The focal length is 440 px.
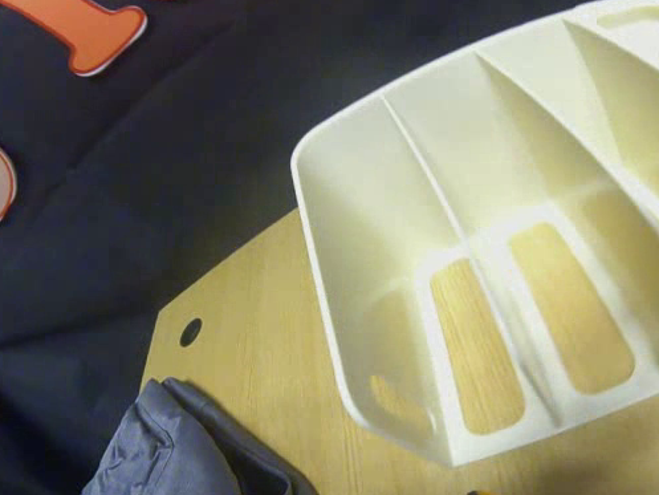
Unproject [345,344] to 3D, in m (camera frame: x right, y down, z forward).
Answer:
(0.008, 0.059, 0.223)

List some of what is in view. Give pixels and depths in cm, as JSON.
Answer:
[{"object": "bookless bookshelf", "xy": [554, 230], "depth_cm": 32.8}]

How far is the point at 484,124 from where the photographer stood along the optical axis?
0.986 feet

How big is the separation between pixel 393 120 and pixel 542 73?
12.2cm

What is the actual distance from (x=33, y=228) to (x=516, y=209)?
69.9cm

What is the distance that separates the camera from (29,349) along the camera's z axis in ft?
2.651

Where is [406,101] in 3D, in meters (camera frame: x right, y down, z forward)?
(0.053, -0.123, 0.292)

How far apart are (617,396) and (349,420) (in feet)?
0.741

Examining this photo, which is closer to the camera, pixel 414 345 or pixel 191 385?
pixel 414 345

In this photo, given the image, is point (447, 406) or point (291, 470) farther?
point (291, 470)

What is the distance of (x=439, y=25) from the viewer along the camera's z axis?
462 millimetres

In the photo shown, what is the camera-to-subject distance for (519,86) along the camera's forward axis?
24.1 cm

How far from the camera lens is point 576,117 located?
0.286 m

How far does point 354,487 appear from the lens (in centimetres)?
28.8

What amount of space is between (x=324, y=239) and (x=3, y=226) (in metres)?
0.620

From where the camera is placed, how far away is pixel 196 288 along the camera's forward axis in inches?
30.08

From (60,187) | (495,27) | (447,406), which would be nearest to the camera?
(447,406)

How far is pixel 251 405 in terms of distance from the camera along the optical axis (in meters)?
0.446
